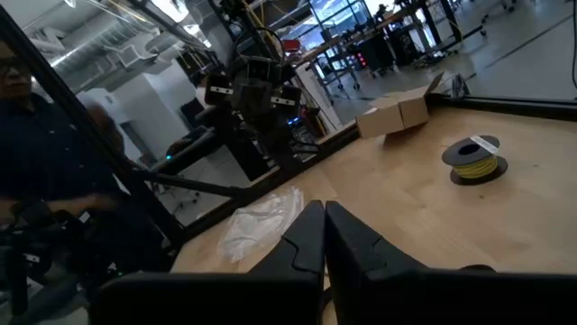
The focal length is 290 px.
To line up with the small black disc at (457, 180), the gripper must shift right.
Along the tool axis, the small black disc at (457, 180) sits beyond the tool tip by 26.0 cm.
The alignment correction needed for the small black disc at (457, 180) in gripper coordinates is 21.1 cm to the right and 10.1 cm down.
